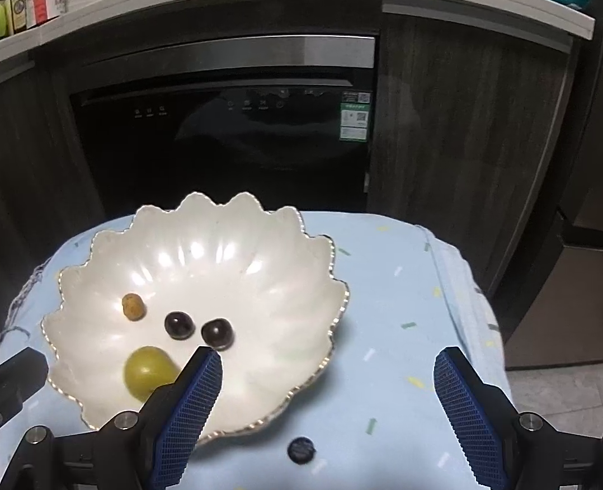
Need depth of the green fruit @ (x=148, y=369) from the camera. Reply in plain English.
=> I'd estimate 243 mm.
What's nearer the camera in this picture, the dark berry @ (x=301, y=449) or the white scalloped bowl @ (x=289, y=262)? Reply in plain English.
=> The dark berry is closer to the camera.
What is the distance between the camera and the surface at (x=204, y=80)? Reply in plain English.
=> It's roughly 509 mm from the lens.
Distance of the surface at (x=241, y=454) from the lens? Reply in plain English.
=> Close to 232 mm.
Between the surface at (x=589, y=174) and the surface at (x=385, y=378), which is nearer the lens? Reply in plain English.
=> The surface at (x=385, y=378) sits closer.
